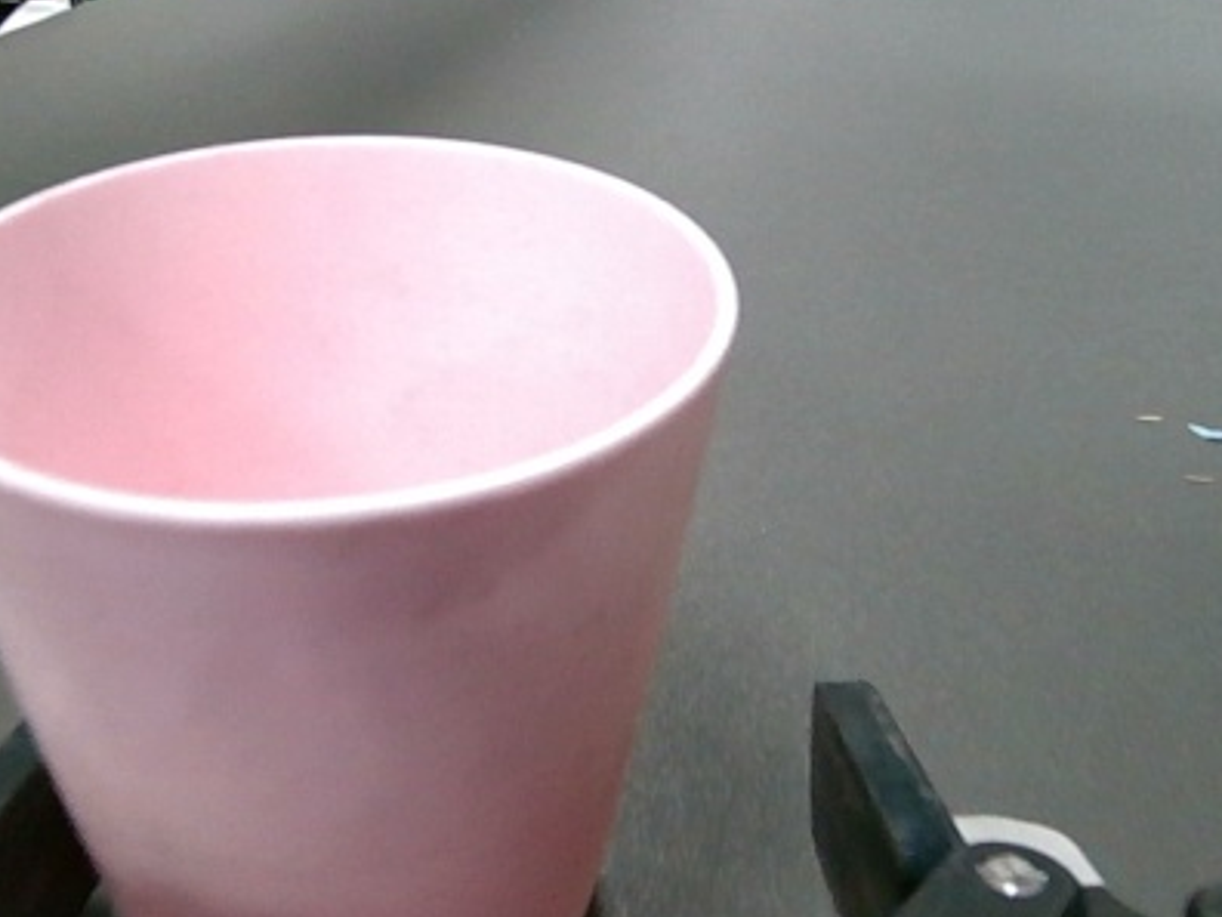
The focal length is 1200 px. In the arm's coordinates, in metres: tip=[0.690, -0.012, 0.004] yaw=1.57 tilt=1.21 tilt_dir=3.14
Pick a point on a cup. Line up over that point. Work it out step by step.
Cup: pixel (322, 563)
Where the gripper would land: (468, 765)
Error right in the picture: about -0.005 m
Error up in the picture: about -0.057 m, after correcting for the viewing angle (in raw pixels, the point is above the landing spot)
Picture right, in the arm's axes = (cos(yaw), sin(yaw)) = (cos(1.57), sin(1.57)) = (0.001, 1.000)
Picture up, in the arm's axes = (-sin(yaw), cos(yaw)) = (-1.000, 0.001)
Move = error right * picture right + error up * picture up = -0.005 * (0.001, 1.000) + (-0.057) * (-1.000, 0.001) = (0.057, -0.005) m
Goal = tip + move = (0.690, -0.012) + (0.057, -0.005) = (0.747, -0.017) m
Length of the move = sqrt(0.057^2 + (-0.005)^2) = 0.057 m
Lined up before moving (within 0.02 m)? 0.057 >= 0.02, so no
